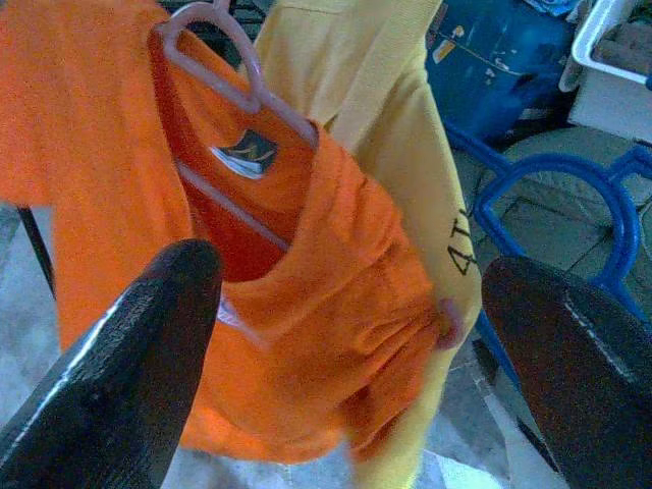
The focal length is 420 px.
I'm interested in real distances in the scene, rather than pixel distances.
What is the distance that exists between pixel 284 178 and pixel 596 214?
590mm

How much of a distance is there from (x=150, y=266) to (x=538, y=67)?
837 millimetres

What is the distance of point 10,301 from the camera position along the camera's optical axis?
0.886 m

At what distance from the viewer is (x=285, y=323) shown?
0.751 ft

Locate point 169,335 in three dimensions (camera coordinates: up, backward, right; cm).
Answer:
(-1.6, -6.9, -2.7)

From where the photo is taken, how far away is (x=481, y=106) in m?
0.752

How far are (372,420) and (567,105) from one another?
2.830ft

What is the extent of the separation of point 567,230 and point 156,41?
0.703 m

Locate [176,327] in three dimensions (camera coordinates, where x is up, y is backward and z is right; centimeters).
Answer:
(-1.5, -7.2, -2.7)

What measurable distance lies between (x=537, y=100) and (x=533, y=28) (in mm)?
176

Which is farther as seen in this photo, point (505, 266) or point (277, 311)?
point (277, 311)

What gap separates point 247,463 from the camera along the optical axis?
0.775 metres

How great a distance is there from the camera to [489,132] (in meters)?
0.817

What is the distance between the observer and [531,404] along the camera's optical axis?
80mm

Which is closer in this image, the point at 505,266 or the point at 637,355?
the point at 637,355

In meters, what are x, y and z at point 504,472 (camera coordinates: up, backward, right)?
(-0.477, -0.853, 0.365)

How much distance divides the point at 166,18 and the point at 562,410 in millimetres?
250

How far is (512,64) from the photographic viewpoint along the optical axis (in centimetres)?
70.5

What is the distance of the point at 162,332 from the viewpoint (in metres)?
0.067

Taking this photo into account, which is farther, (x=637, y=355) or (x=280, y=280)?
(x=280, y=280)

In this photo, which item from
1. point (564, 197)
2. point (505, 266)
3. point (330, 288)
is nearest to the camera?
point (505, 266)

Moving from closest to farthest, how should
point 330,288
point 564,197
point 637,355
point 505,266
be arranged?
point 637,355 → point 505,266 → point 330,288 → point 564,197

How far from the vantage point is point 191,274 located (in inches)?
3.14
